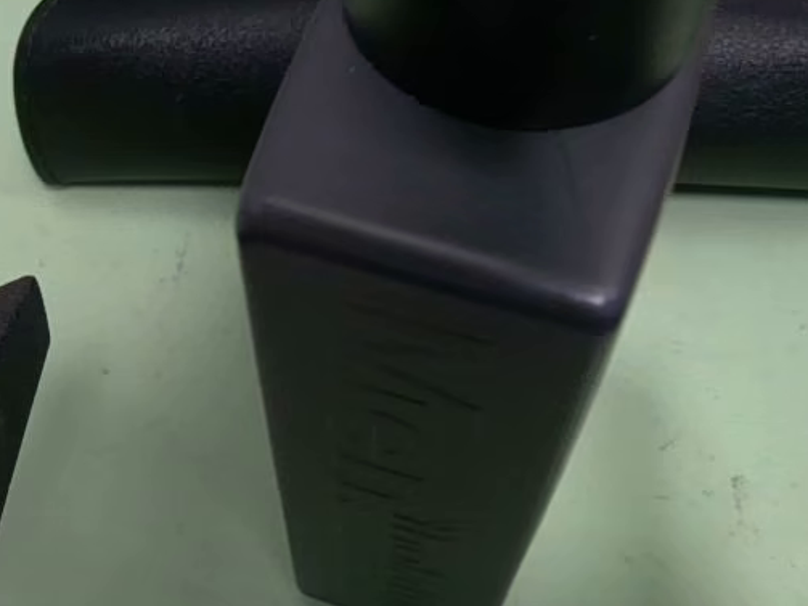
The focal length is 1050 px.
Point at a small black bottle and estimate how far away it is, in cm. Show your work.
Pixel: (489, 61)
Opposite edges: (268, 120), (654, 221)
Size in pixels = sqrt((654 - 268)**2 + (221 - 120)**2) = 399 px
Physical size ~ 3.3 cm
Depth = focal length * physical size / size in pixels = 1050 * 3.3 / 399 = 8.7 cm
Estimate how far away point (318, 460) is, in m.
0.119
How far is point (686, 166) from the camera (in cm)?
19.6
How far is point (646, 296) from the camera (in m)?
0.201
